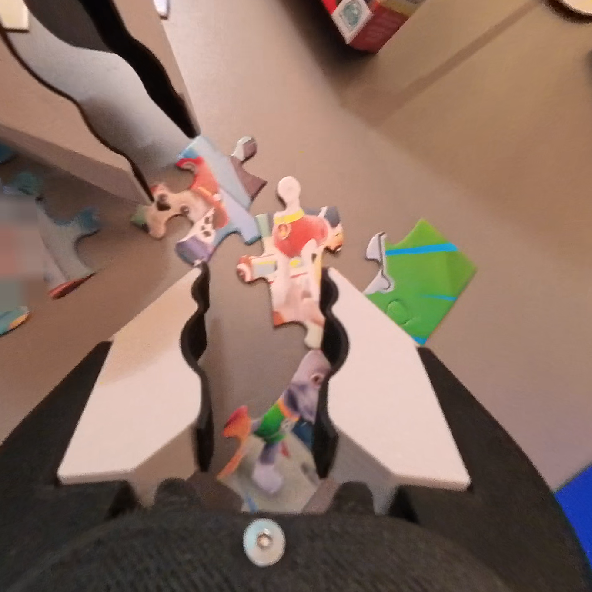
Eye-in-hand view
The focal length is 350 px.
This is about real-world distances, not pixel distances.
| line length the spot at [476, 161] to the spot at [391, 101] | 0.061 metres. |
| line length the spot at [426, 340] to the spot at [589, 383] | 0.101 metres. |
| line length the spot at [123, 292] to the spot at [232, 162] | 0.087 metres. |
| range offset the spot at [476, 161] behind the spot at [585, 547] | 0.047 metres. |
| the spot at [232, 162] distance to camera | 0.182 metres. |
| viewer distance to the spot at [123, 292] | 0.165 metres. |
